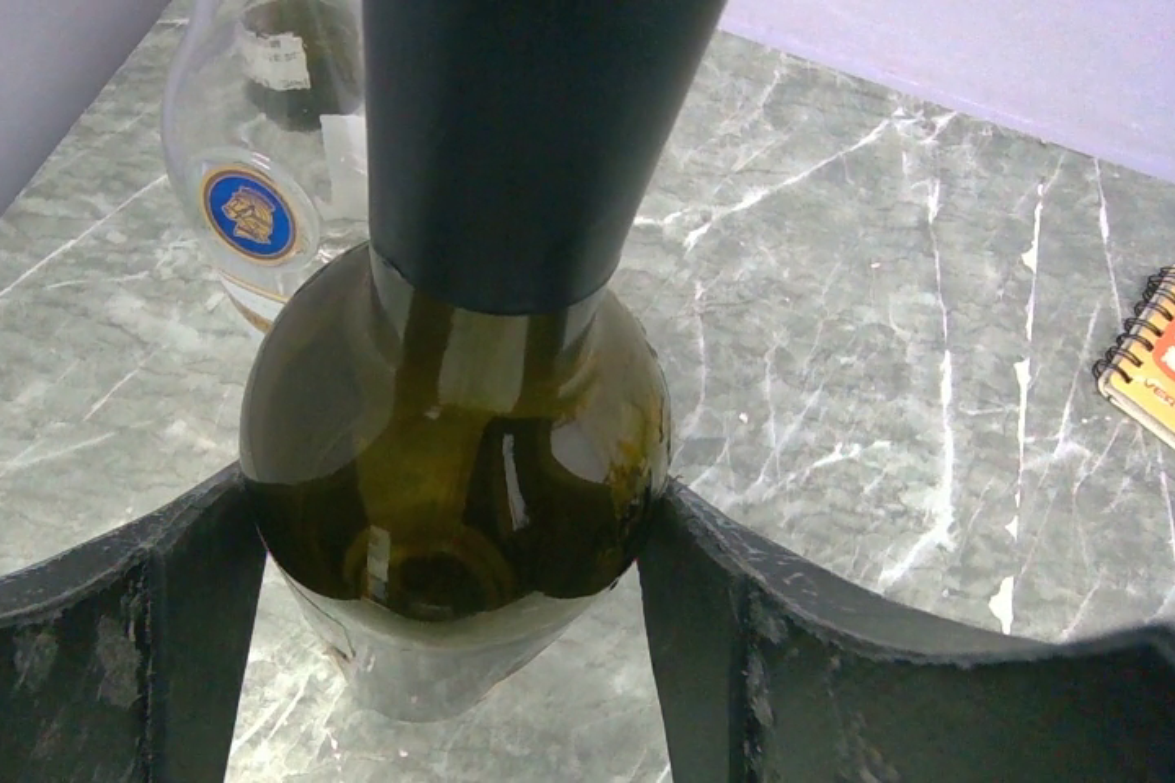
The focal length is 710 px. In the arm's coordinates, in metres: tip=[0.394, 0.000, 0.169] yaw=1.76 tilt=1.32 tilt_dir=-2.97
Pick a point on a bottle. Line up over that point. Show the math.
Bottle: pixel (457, 423)
Going straight down, the gripper lands at: (458, 478)
Gap right in the image ~ -0.003 m
Gap up in the image ~ -0.011 m, ignoring height (the point only appears above the landing spot because of the viewpoint)
Image right, in the arm's axes = (cos(yaw), sin(yaw)) = (cos(1.76), sin(1.76)) = (-0.188, 0.982)
Image up, in the arm's axes = (-sin(yaw), cos(yaw)) = (-0.982, -0.188)
Move = gap right * image right + gap up * image up = -0.003 * (-0.188, 0.982) + (-0.011) * (-0.982, -0.188) = (0.011, -0.001) m
New position = tip + move = (0.394, 0.000) + (0.011, -0.001) = (0.405, -0.001) m
Length of the move = sqrt(0.011**2 + (-0.001)**2) = 0.011 m
Lined up already (within 0.02 m)? 0.011 < 0.02, so yes
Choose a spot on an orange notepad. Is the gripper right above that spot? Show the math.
Orange notepad: pixel (1139, 366)
Going straight down, the gripper lands at: (458, 478)
Gap right in the image ~ 0.344 m
Gap up in the image ~ 0.116 m
Image right, in the arm's axes = (cos(yaw), sin(yaw)) = (cos(1.76), sin(1.76)) = (-0.188, 0.982)
Image up, in the arm's axes = (-sin(yaw), cos(yaw)) = (-0.982, -0.188)
Move = gap right * image right + gap up * image up = 0.344 * (-0.188, 0.982) + 0.116 * (-0.982, -0.188) = (-0.179, 0.316) m
New position = tip + move = (0.394, 0.000) + (-0.179, 0.316) = (0.215, 0.316) m
Length of the move = sqrt((-0.179)**2 + 0.316**2) = 0.363 m
Lined up (within 0.02 m)? 0.363 >= 0.02, so no
